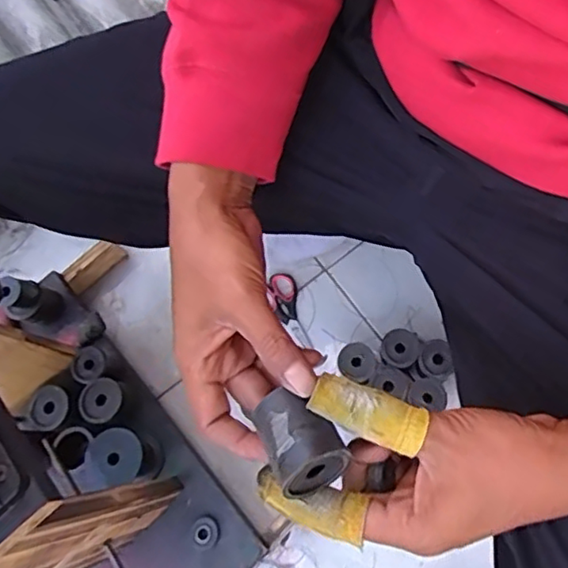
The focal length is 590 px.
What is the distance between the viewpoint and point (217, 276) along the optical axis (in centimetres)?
38.1

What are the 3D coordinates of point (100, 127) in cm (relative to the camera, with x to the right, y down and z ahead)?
(-15.1, -13.3, 49.1)

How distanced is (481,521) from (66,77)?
45.0cm

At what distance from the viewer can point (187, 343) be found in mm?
391

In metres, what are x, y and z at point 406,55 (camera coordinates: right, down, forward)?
(0.083, -0.154, 0.373)

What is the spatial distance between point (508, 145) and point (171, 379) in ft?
1.779

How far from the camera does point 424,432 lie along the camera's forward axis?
0.352 m

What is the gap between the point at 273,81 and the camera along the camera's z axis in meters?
0.407

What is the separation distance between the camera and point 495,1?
0.930 ft

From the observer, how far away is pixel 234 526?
2.148 ft

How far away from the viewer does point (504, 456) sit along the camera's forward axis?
0.339 m

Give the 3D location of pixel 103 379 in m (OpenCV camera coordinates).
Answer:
(-0.185, 0.092, 0.664)

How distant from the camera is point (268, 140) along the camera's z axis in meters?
0.417

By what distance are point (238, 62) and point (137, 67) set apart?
0.144 meters

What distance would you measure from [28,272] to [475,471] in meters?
0.688

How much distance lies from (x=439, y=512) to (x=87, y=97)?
1.332 ft

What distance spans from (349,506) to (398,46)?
0.290 m

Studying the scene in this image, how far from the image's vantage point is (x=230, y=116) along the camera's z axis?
0.402 m
